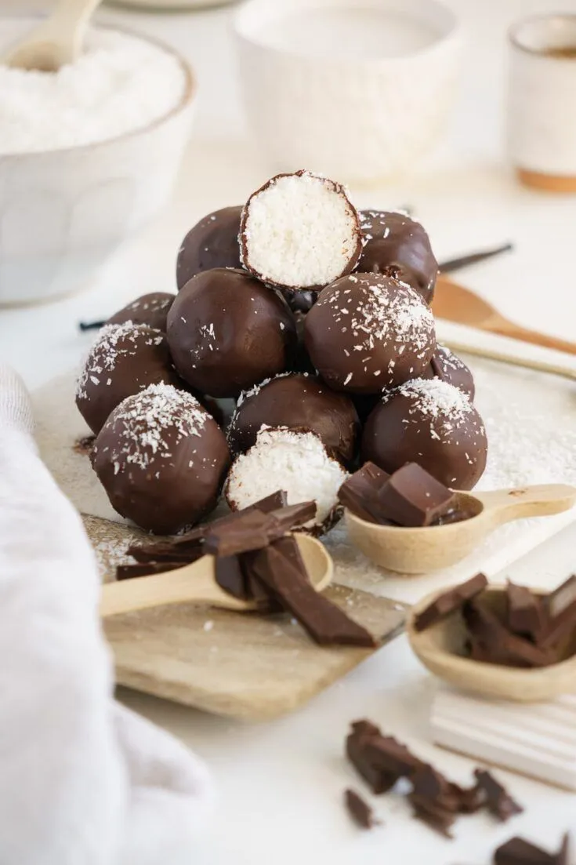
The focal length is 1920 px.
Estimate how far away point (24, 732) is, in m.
0.406
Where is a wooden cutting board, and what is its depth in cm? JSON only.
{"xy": [230, 646], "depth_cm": 47.3}
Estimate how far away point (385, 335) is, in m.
0.512
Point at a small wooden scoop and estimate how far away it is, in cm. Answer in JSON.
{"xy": [202, 585], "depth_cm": 47.9}
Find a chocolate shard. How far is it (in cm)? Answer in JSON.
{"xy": [306, 601], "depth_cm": 47.1}
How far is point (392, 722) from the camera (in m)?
0.462
